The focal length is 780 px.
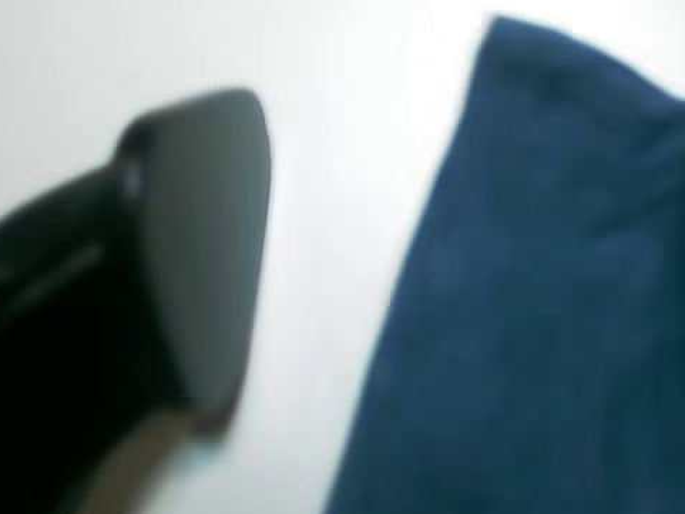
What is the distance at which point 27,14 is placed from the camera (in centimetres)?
14.4

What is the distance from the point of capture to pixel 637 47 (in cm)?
12.4

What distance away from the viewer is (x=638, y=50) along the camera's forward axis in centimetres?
12.4

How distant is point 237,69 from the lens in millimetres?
135

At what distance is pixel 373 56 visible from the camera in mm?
131

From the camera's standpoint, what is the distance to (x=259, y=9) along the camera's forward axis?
0.136 meters

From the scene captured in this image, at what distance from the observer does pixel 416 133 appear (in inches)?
4.93
